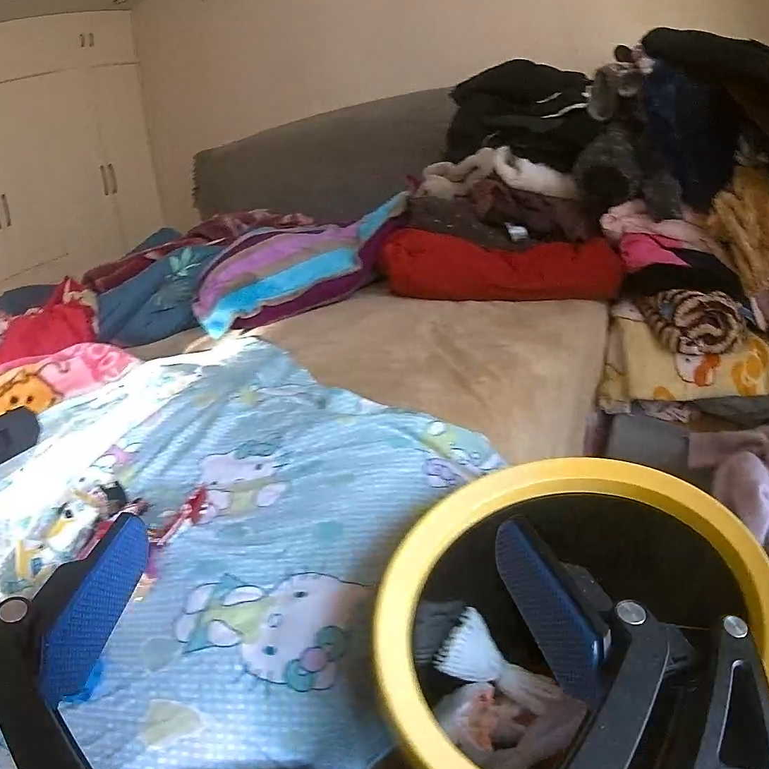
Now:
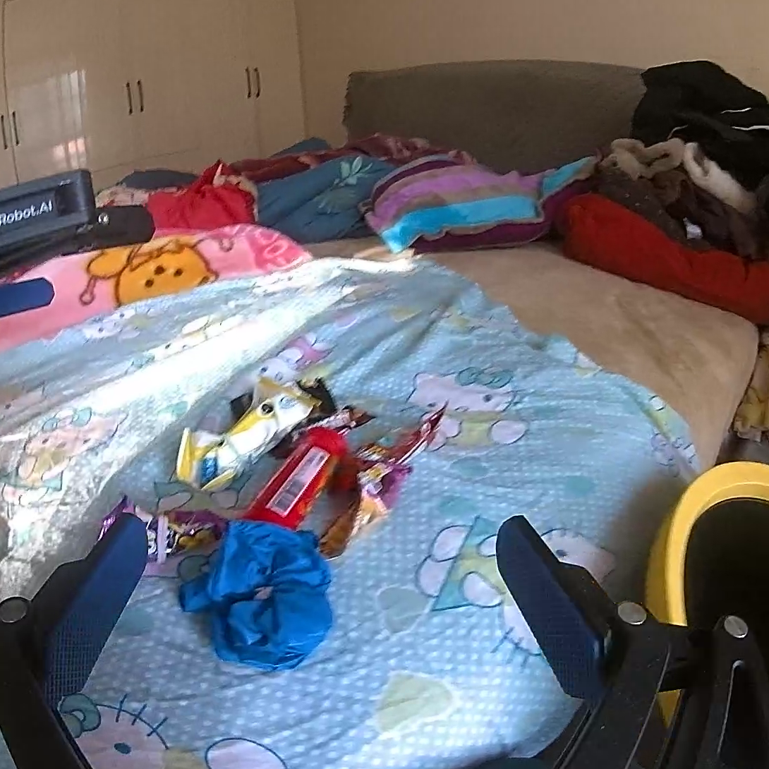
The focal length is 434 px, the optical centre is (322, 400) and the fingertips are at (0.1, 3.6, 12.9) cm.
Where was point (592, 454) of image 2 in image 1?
[348, 498]
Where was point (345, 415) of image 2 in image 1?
[133, 507]
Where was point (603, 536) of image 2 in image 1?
[351, 572]
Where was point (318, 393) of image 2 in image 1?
[115, 492]
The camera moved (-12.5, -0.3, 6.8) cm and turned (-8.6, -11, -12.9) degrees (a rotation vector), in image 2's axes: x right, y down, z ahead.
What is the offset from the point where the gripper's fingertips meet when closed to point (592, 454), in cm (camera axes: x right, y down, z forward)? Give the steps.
Same point in image 1: (348, 498)
Lens distortion: too large to triangulate
Depth by eye ≈ 27.2 cm
Right of the camera ≈ 19.9 cm
Down from the camera ≈ 4.0 cm
From the fingertips = (right, down, depth) − fingertips = (19.9, 4.0, 27.2) − (0.1, 3.6, 12.9) = (19.8, 0.4, 14.3) cm
Between the fingers? no
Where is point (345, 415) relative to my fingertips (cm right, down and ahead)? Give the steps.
Same point in image 1: (133, 507)
Lens distortion: too large to triangulate
Depth by eye ≈ 31.6 cm
Right of the camera = (x − centre x) × depth ÷ focal length = (345 − 322) × 31.6 ÷ 434 = 1.7 cm
Down from the camera = (y − centre y) × depth ÷ focal length = (415 − 400) × 31.6 ÷ 434 = 1.1 cm
From the fingertips = (right, down, depth) − fingertips = (1.7, 1.1, 31.6) − (0.1, 3.6, 12.9) = (1.6, -2.5, 18.7) cm
Between the fingers? no
